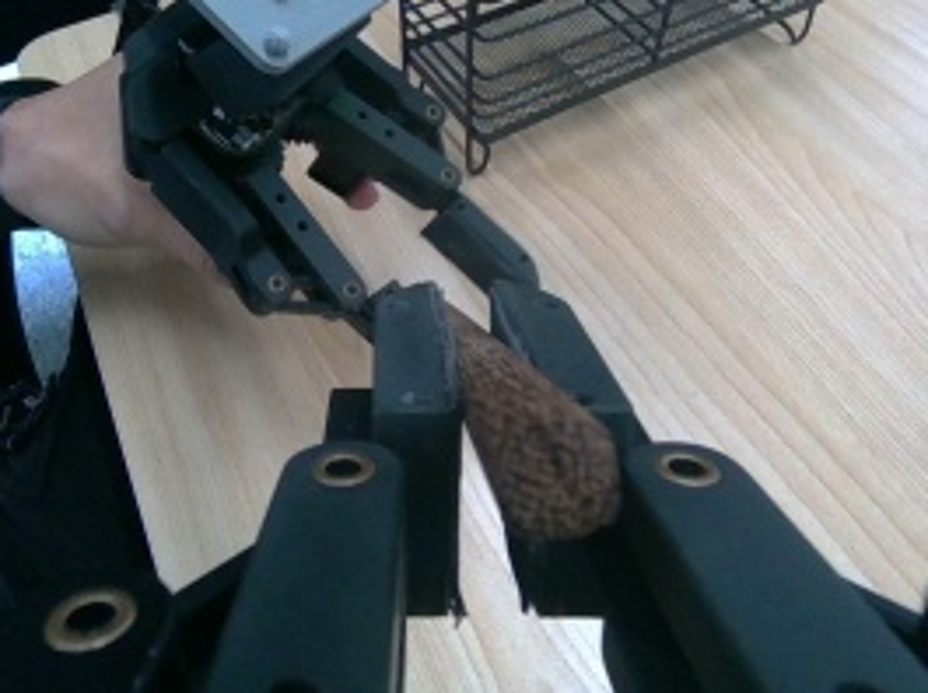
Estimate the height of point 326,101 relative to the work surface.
10.7 cm
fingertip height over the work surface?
16.6 cm
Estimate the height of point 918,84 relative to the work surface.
0.0 cm
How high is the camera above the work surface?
26.1 cm
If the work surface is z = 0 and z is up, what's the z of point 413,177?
8.4 cm
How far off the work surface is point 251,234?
10.2 cm
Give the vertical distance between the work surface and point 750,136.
0.0 cm
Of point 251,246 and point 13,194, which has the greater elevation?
point 251,246
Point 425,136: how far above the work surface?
8.6 cm
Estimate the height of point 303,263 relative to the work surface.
9.1 cm
